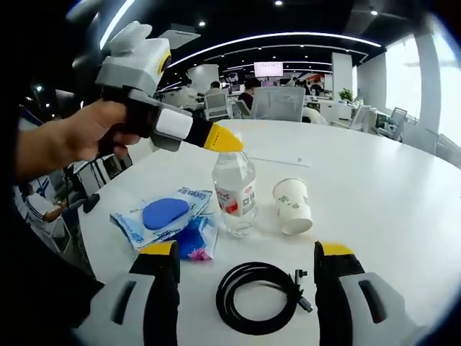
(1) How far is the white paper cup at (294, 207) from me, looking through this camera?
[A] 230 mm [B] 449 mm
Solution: A
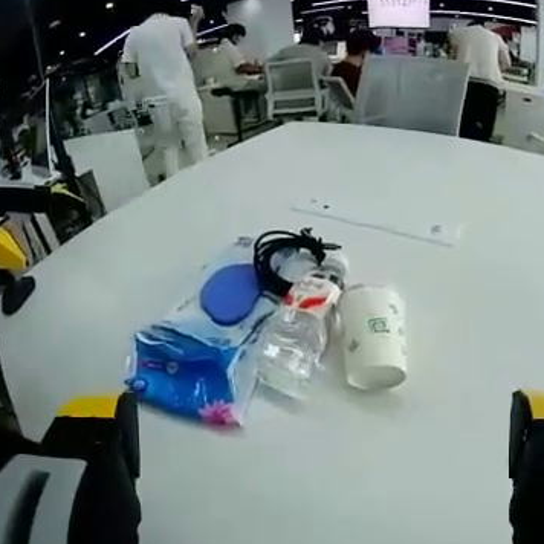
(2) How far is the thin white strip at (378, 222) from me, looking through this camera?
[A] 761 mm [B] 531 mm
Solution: B
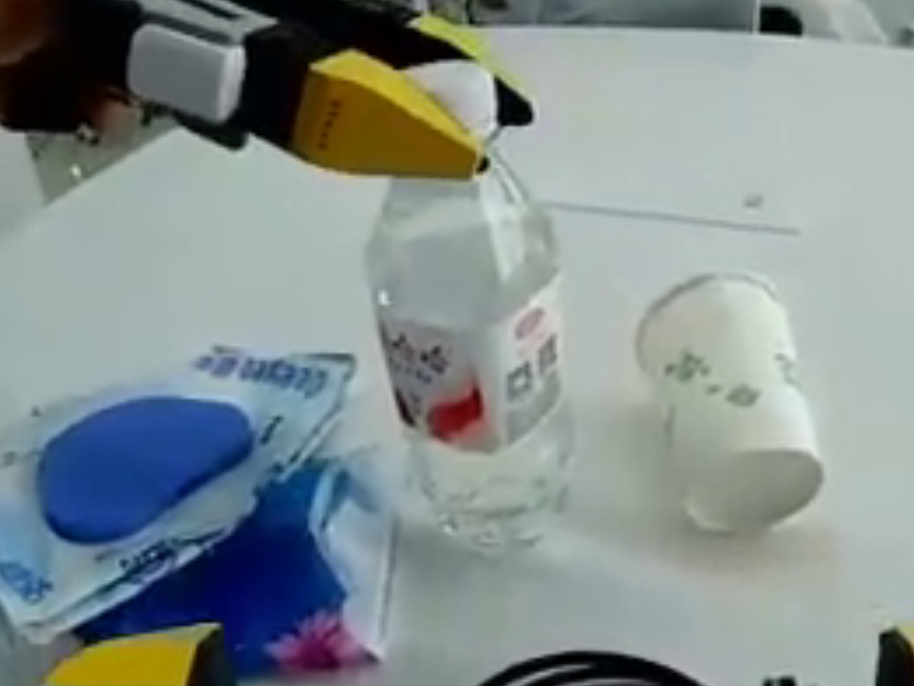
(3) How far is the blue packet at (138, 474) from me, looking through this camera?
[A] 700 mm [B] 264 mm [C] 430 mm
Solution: B
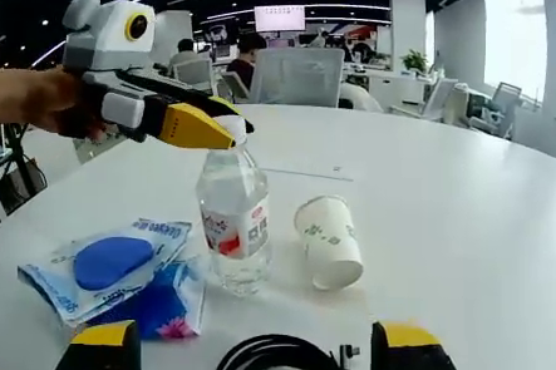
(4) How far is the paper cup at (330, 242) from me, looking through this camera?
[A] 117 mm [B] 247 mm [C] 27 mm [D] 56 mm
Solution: B
